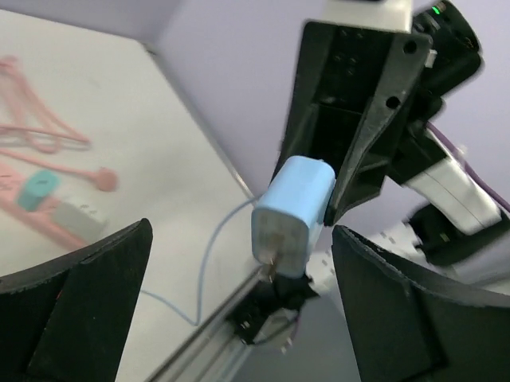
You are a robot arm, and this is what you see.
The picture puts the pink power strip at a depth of 41.2 cm.
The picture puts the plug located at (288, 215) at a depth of 15.3 cm.
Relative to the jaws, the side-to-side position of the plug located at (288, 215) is 2.3 cm to the right.
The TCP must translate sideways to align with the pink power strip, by 28.2 cm to the left.
